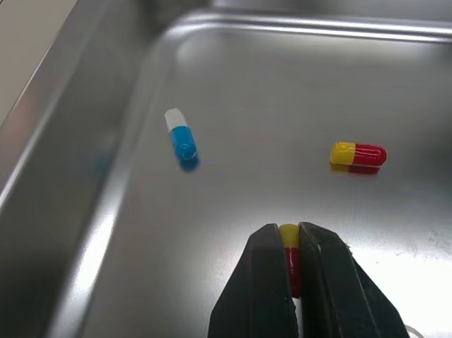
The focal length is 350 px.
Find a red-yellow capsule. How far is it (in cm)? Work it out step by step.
Position in the image: (345, 152)
Opposite edges: (330, 152), (386, 158)
Size in pixels = √((386 − 330)² + (158 − 152)²) = 56 px
Real size ≈ 1.8 cm
Depth = focal length × real size / size in pixels = 350 × 1.8 / 56 = 11.2 cm
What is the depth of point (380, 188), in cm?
11.2
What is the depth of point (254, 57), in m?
0.142
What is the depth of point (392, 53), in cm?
14.2
